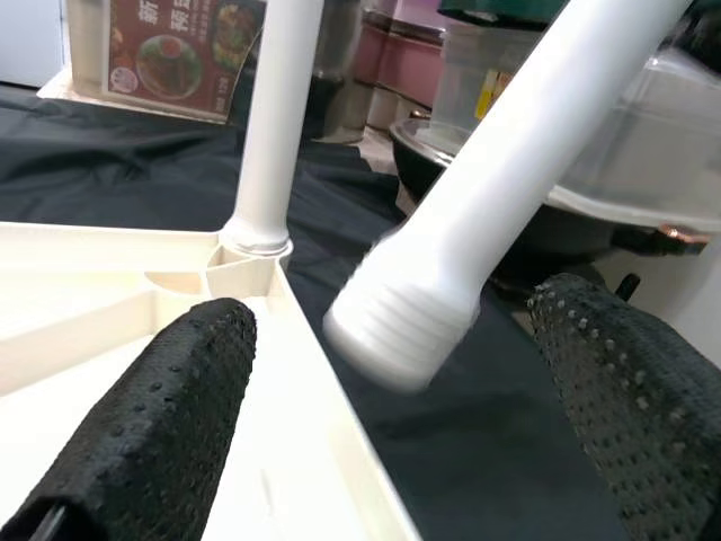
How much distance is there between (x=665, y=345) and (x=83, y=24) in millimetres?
709

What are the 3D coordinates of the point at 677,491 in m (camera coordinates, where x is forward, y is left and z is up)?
(0.061, -0.042, -0.030)

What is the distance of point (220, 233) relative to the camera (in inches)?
12.53

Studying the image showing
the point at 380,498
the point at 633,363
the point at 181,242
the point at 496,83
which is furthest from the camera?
the point at 496,83

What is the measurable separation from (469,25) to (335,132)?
29.2cm

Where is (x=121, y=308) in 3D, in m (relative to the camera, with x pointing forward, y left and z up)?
(0.240, 0.128, -0.020)

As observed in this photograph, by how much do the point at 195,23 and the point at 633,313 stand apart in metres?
0.688

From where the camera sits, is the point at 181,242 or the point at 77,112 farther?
the point at 77,112

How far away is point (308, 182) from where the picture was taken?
1.667 feet

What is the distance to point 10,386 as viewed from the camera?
208 mm

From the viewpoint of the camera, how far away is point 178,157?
49.5 centimetres

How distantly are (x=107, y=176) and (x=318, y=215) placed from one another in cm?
19.9

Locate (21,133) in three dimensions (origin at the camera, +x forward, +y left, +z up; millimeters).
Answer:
(447, 336, 134)

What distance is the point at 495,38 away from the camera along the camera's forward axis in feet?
1.650

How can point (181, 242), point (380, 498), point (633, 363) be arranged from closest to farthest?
point (633, 363)
point (380, 498)
point (181, 242)

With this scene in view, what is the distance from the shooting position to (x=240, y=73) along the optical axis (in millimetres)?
652

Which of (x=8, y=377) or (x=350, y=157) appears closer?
(x=8, y=377)

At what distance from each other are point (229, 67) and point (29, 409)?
22.60 inches

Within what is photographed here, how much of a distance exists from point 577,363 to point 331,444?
16.6cm

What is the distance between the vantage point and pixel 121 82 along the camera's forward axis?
2.009 feet

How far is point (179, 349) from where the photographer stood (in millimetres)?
71

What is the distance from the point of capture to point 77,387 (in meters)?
0.220
